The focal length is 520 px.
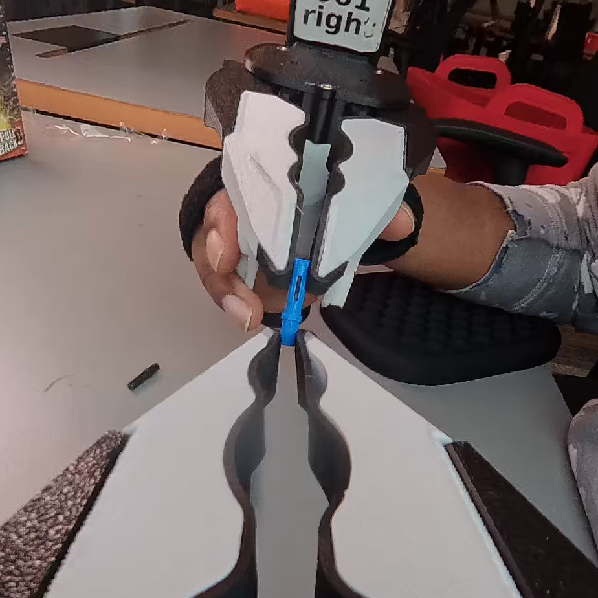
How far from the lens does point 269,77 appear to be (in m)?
0.23

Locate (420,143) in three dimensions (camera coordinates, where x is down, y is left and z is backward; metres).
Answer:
(-0.056, -0.046, -0.211)

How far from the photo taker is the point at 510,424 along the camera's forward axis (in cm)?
32.4

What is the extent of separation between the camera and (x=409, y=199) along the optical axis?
23.9 centimetres

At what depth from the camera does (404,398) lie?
32.9 cm

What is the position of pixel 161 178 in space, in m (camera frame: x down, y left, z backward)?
(-0.123, 0.148, -0.588)

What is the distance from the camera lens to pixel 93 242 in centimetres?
43.5

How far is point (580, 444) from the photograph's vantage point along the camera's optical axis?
0.951 ft

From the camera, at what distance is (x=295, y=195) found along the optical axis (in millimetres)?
159

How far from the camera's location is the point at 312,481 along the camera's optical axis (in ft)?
0.84

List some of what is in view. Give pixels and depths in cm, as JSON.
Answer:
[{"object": "grey table", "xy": [70, 307], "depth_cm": 35.0}, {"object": "small blue pin", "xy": [296, 301], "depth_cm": 14.5}, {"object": "black pin", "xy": [143, 376], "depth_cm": 29.5}]
